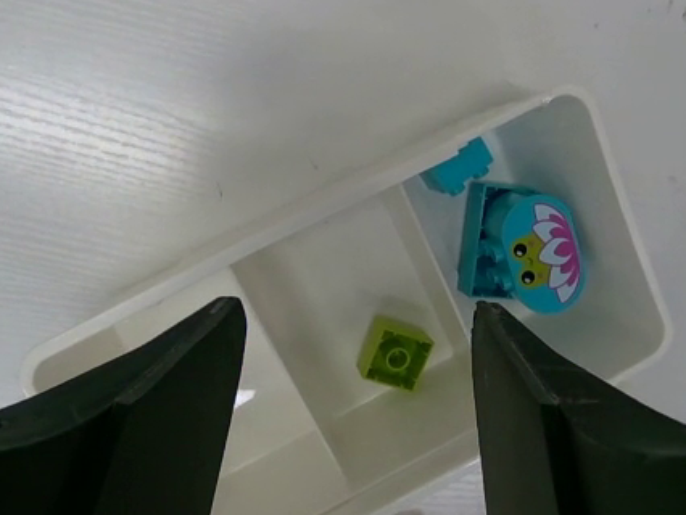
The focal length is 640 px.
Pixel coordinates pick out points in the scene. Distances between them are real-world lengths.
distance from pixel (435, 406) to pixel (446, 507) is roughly 10.2 cm
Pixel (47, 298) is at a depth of 33.8 cm.
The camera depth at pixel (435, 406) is 34.1 cm.
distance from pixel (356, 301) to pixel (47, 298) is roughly 16.4 cm
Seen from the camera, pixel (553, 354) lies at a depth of 10.5 cm.
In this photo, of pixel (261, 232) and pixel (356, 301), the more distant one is pixel (356, 301).
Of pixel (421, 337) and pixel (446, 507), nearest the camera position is pixel (421, 337).
